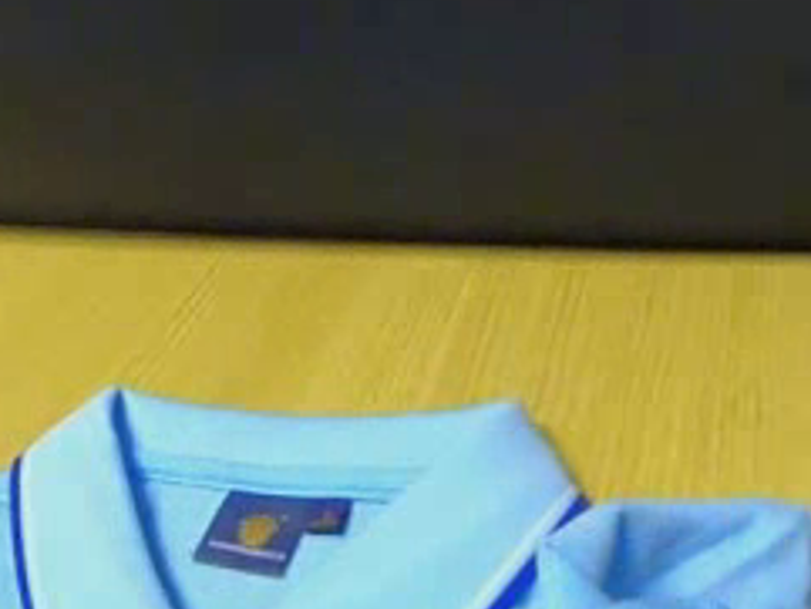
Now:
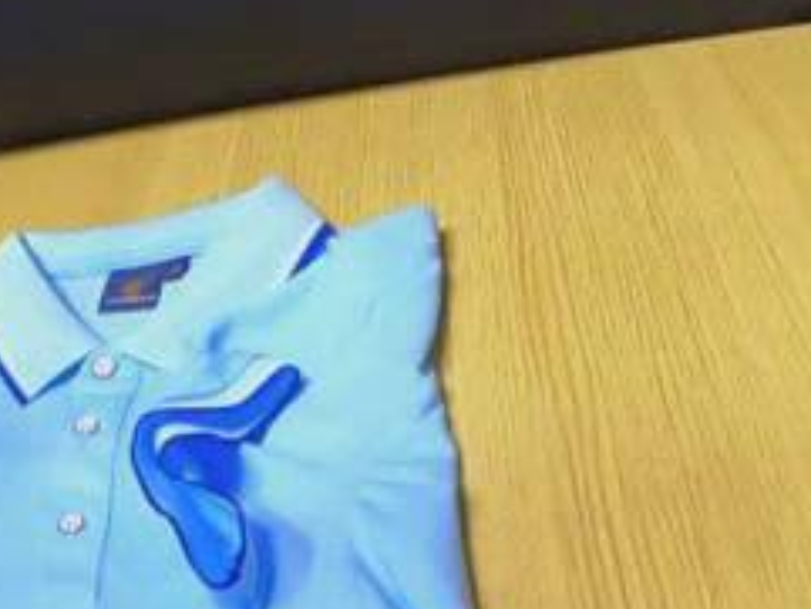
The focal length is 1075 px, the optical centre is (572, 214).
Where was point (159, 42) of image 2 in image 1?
[382, 131]
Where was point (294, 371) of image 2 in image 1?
out of view
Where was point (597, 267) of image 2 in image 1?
out of view
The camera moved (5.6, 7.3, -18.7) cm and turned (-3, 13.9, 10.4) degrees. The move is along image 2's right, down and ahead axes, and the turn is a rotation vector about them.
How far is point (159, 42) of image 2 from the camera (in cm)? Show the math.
In image 1: (382, 131)
Lens distortion: too large to triangulate
Depth ≈ 54.1 cm
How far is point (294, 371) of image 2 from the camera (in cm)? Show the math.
In image 1: out of view, so can't triangulate
Depth ≈ 39.3 cm
